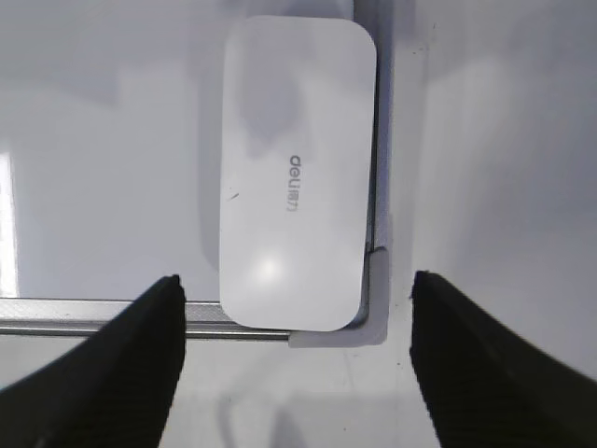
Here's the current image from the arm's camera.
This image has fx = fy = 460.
Would you say the point at (383, 256) or the point at (346, 151) is farther from the camera? Answer in a sentence.
That's the point at (383, 256).

Tell me how far into the scene the eraser seen at (297, 173) sits, measured from the camera. Round it. Tell me briefly.
Around 18cm.

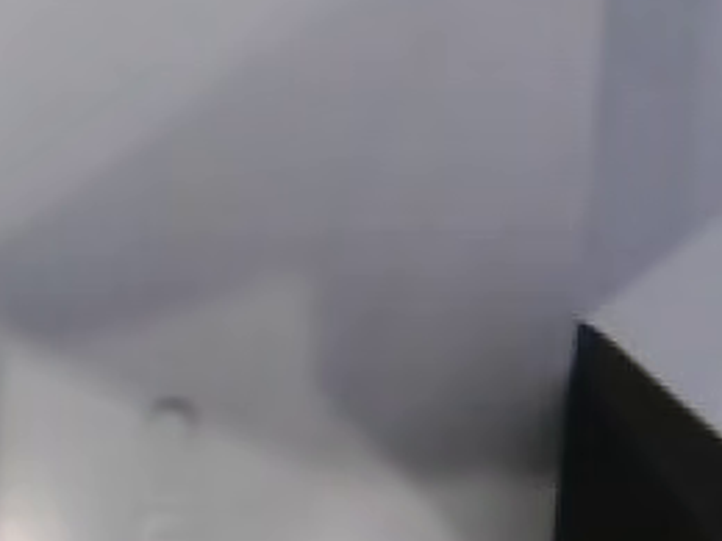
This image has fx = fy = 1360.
Tell me how far into the scene the eraser seen at (187, 62) sits, measured from the camera. Round it. Tell me briefly.
Around 9cm.

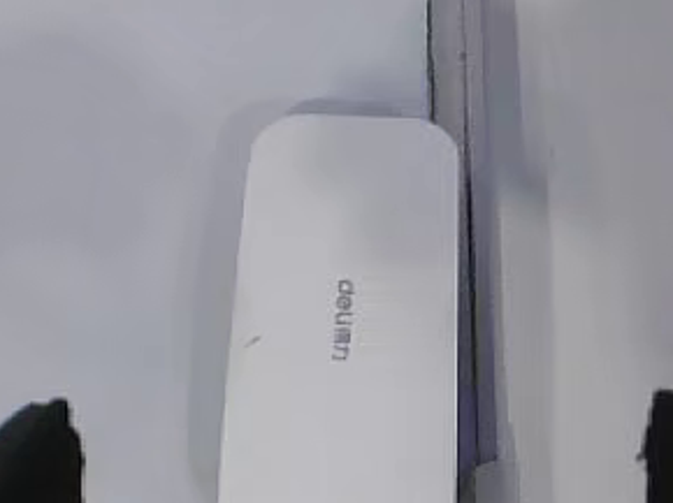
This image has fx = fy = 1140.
Tell me how far into the scene the eraser seen at (337, 346) sits, measured from the camera. Round it. Tell me briefly.
Around 31cm.

